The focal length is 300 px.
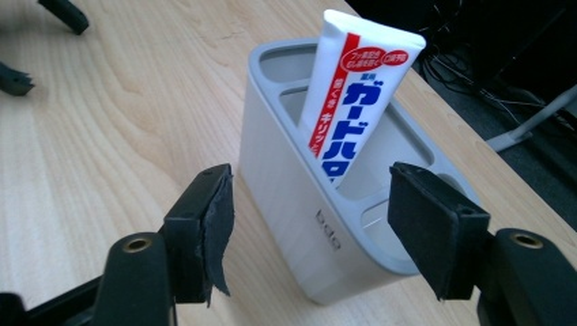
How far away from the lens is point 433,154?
0.531ft

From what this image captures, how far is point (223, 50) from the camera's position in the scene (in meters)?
0.342

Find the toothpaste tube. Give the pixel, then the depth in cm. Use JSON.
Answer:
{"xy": [354, 102], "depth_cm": 15.6}

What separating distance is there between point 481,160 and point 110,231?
37.4 centimetres

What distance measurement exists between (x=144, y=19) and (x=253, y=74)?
0.261 meters

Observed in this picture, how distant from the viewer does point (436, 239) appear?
0.246ft

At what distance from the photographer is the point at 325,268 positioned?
0.162 meters

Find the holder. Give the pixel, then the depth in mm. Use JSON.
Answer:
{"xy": [306, 209], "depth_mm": 158}

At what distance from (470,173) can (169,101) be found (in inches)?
12.77

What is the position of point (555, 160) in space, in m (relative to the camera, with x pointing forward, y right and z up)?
(1.463, 1.341, 0.015)

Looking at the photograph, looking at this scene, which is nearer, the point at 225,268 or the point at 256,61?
the point at 256,61

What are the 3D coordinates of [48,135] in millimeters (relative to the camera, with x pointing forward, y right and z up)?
(238, -194, 23)

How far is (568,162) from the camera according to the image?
4.857 feet

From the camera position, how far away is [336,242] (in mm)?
140

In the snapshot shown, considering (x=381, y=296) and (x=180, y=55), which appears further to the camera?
(x=180, y=55)

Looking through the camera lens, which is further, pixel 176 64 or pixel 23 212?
pixel 176 64

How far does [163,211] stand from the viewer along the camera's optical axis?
22.5cm

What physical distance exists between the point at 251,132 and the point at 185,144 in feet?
0.312

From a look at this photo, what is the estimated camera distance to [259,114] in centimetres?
17.0
